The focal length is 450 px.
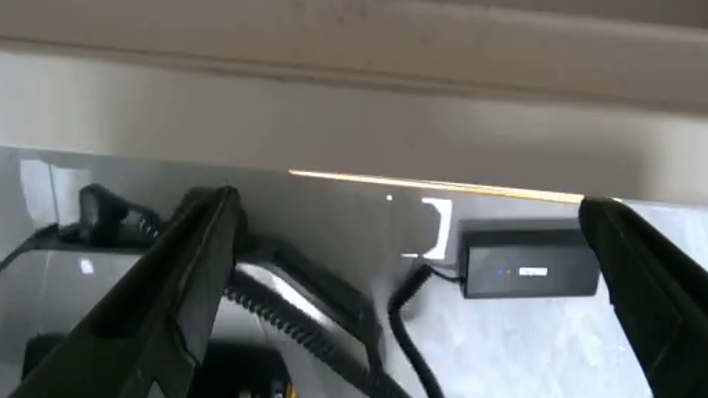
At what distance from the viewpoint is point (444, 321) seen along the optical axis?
0.723m

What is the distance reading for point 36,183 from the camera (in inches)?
24.83

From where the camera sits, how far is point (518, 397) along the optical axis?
2.565ft

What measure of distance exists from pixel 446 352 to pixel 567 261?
9.93 inches

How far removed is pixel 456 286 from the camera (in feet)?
2.290

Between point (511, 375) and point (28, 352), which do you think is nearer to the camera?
point (28, 352)

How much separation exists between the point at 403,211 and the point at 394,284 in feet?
0.415

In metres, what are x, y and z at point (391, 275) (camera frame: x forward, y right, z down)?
(0.702, 0.058, 0.119)

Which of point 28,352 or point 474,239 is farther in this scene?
point 474,239

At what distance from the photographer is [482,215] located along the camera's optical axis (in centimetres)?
65.6

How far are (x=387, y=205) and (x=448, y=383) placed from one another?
1.159 ft

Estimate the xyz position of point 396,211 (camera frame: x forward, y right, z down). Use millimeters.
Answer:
(663, 63, 18)

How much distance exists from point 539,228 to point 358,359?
1.162ft

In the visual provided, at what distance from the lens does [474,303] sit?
2.329ft

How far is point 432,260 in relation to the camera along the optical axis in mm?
686

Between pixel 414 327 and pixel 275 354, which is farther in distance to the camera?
pixel 414 327

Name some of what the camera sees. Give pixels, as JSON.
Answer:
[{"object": "pale drawer panel", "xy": [354, 78]}]

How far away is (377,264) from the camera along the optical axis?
0.696 m
